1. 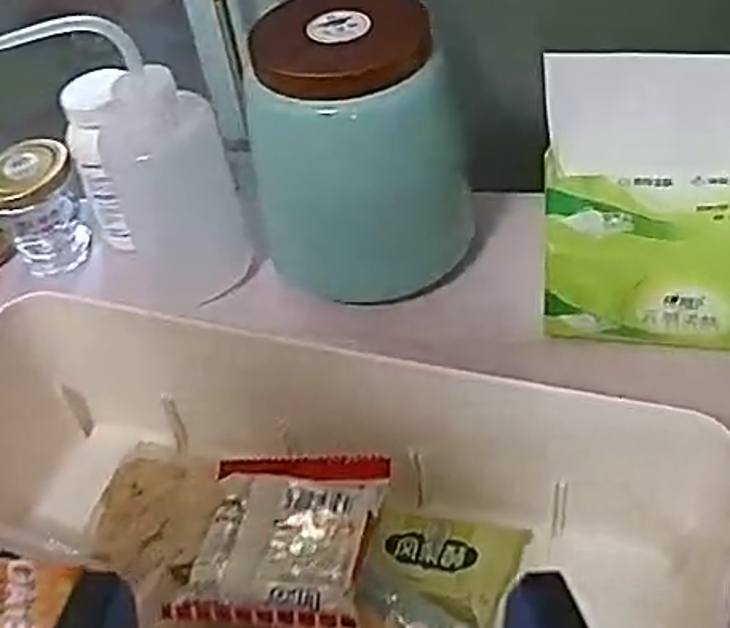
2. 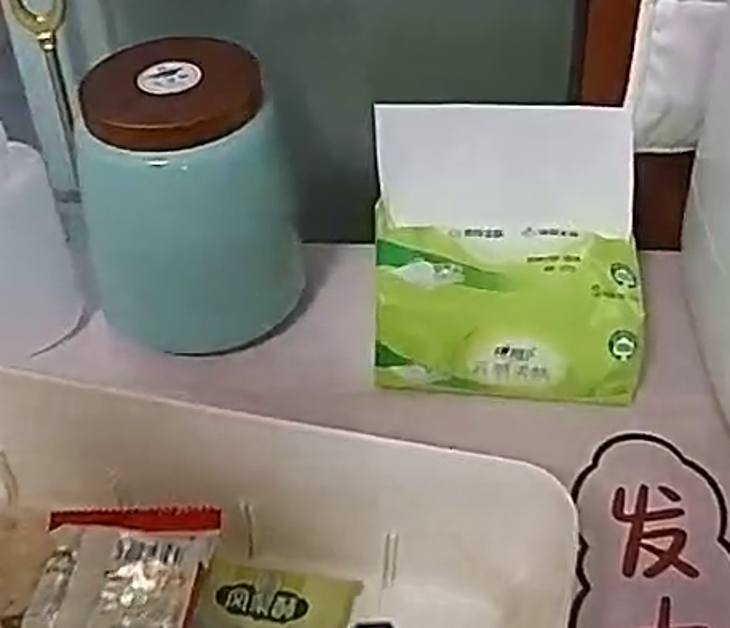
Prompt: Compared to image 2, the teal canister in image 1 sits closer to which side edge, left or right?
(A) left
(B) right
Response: (B) right

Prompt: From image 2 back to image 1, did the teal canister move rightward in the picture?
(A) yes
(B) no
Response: (A) yes

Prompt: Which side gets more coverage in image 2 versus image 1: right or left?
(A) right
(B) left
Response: (A) right

